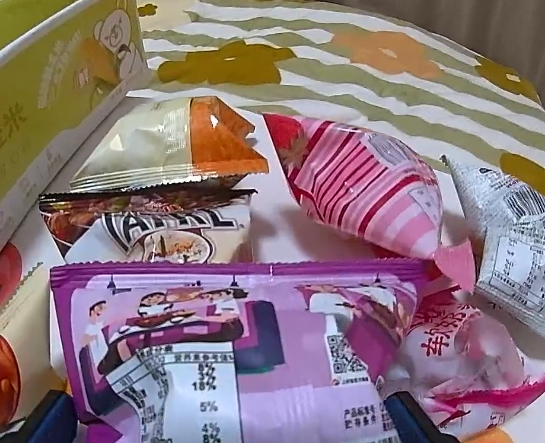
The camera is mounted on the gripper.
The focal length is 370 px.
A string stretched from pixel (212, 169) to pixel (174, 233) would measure 0.05 m.
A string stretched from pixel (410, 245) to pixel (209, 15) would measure 0.99 m.
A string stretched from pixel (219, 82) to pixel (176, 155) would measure 0.52 m.
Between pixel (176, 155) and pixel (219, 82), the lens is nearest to pixel (176, 155).
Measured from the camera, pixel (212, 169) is 0.17 m away.
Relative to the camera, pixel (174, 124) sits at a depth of 0.17 m.
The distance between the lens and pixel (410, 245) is 0.13 m.
